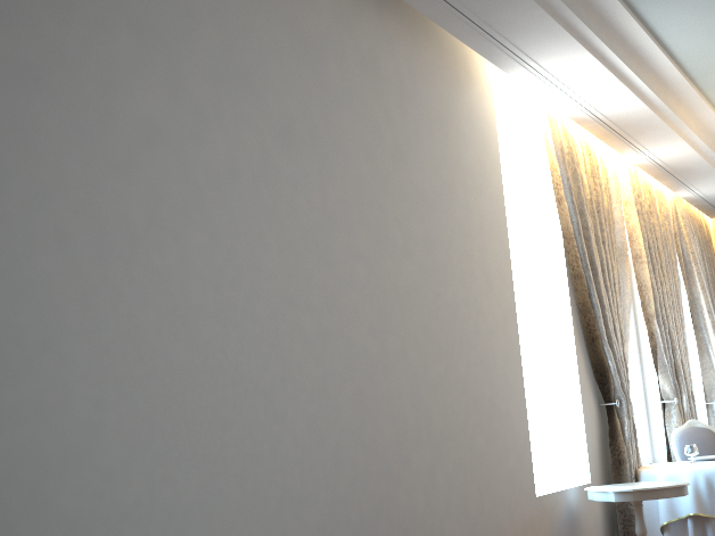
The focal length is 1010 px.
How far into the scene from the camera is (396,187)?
6.48 meters

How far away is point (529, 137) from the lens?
9.55 meters

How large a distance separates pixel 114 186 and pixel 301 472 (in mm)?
1778

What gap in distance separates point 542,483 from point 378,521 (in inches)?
152

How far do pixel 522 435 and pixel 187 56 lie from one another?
4.25 m

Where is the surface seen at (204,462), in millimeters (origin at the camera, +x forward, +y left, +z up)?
(4436, 669, -850)

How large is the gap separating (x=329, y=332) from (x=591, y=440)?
443 cm

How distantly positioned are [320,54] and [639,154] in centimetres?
588

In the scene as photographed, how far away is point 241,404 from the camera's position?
186 inches

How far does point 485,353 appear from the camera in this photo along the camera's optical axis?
288 inches

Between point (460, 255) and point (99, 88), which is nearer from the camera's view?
point (99, 88)

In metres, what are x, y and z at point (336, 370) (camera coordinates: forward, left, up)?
(5.51, 0.11, -0.56)

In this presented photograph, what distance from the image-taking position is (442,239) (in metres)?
6.97

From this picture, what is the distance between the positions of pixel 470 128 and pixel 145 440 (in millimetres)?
4382

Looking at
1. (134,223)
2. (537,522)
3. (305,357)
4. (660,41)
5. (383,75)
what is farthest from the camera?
(660,41)

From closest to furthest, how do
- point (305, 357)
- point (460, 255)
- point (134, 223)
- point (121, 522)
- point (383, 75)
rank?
point (121, 522)
point (134, 223)
point (305, 357)
point (383, 75)
point (460, 255)

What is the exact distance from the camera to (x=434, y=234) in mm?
6867

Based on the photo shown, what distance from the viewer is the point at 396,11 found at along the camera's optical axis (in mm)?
6883

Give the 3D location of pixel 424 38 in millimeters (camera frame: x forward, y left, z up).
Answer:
(7223, -479, 1655)

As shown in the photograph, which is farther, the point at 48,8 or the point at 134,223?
the point at 134,223

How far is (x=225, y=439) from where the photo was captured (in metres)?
4.59

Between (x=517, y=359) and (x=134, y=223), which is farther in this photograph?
(x=517, y=359)

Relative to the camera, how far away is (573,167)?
31.1 feet
